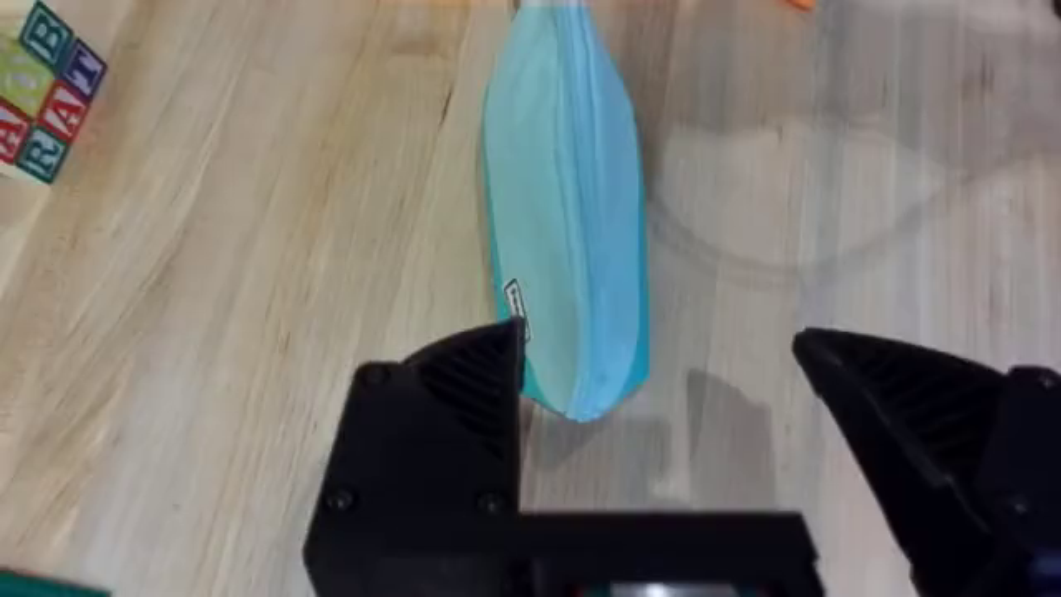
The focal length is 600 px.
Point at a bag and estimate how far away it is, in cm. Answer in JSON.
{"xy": [561, 156], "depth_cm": 28.1}
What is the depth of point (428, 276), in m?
0.354
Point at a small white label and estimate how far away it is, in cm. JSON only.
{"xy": [514, 296], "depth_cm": 30.9}
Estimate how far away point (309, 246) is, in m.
0.359
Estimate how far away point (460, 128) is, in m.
0.390
